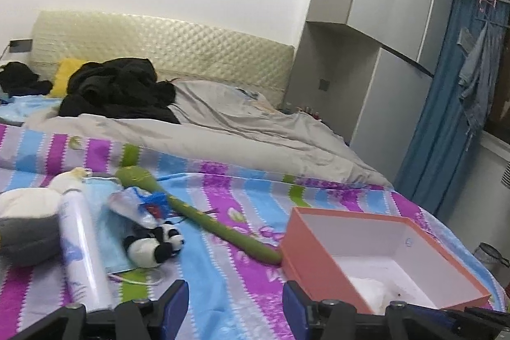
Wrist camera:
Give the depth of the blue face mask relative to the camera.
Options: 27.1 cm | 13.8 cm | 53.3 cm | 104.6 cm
53.3 cm
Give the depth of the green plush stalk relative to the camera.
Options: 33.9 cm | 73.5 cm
73.5 cm
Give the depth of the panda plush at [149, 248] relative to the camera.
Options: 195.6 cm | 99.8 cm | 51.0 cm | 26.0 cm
51.0 cm
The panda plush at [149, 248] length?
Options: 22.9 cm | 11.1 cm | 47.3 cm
11.1 cm
